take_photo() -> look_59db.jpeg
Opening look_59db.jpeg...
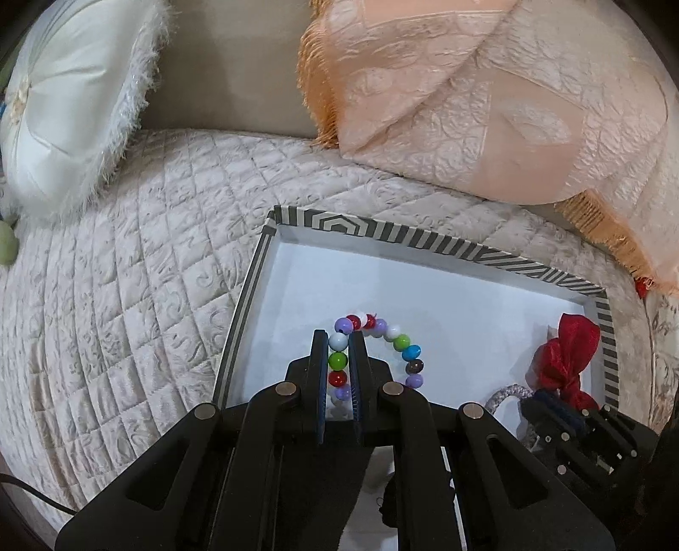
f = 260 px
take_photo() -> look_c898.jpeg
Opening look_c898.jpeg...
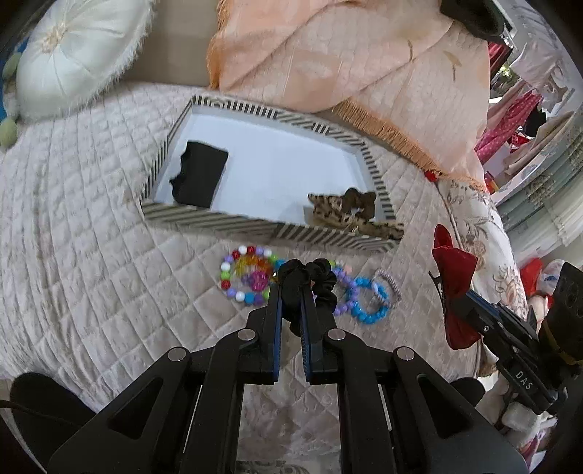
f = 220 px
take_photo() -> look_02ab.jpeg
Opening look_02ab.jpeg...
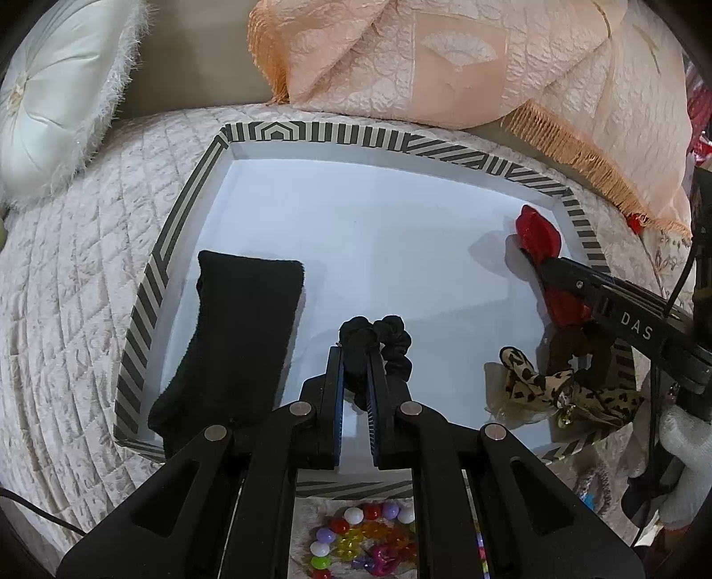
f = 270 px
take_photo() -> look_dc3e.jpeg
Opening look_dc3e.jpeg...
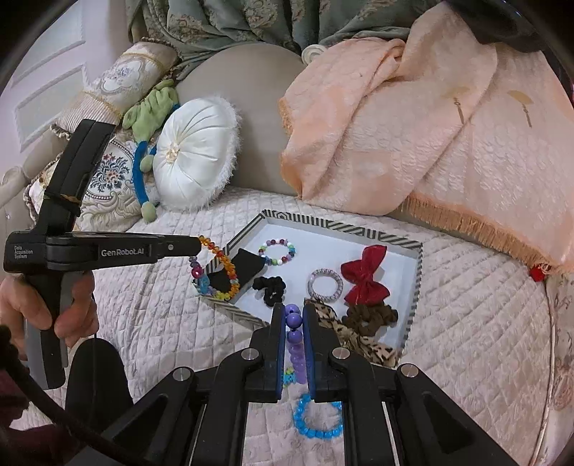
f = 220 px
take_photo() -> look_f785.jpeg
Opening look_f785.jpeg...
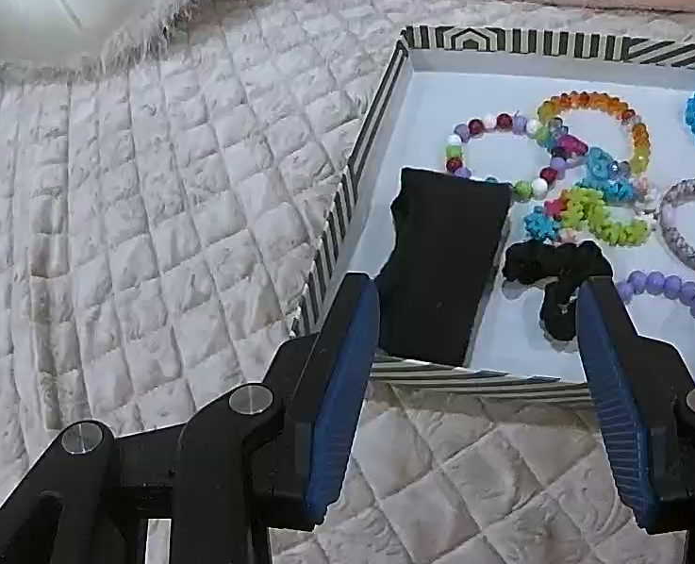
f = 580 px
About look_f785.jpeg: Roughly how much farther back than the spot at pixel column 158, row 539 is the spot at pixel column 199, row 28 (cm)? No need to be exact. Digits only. 22
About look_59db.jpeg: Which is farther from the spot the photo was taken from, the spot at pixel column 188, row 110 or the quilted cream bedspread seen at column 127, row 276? spot at pixel column 188, row 110
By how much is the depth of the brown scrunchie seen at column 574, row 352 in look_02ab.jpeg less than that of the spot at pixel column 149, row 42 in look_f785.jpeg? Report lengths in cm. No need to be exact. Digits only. 31
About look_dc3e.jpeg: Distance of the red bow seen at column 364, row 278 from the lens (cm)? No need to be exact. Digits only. 31
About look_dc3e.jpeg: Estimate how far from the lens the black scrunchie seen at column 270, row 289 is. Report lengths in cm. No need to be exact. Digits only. 33
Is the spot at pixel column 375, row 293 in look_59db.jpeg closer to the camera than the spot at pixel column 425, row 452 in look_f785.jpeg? Yes.
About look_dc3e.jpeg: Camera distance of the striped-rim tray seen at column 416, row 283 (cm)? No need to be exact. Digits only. 28
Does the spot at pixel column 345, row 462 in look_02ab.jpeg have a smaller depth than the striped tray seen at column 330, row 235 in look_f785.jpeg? Yes.
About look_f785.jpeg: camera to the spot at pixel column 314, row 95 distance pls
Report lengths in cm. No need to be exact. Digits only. 39
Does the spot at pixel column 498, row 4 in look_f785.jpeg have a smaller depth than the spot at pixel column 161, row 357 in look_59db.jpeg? No.
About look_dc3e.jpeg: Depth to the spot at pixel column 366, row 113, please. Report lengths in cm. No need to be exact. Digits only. 36
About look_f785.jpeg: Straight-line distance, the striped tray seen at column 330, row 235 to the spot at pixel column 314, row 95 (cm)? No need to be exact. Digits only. 15
